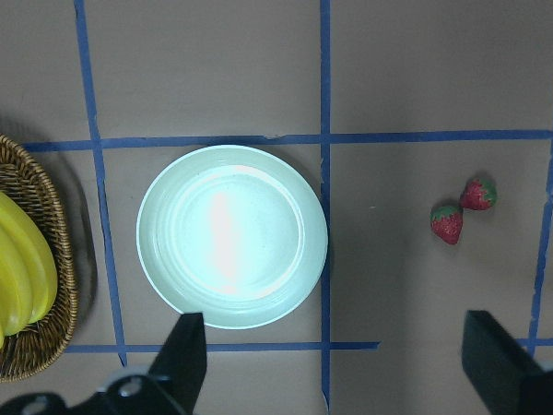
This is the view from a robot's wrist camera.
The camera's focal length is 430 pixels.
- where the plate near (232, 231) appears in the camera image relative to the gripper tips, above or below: above
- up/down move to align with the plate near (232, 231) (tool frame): 3.7 centimetres down
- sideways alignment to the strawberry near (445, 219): 12.8 centimetres right
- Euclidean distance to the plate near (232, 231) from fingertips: 31.8 centimetres
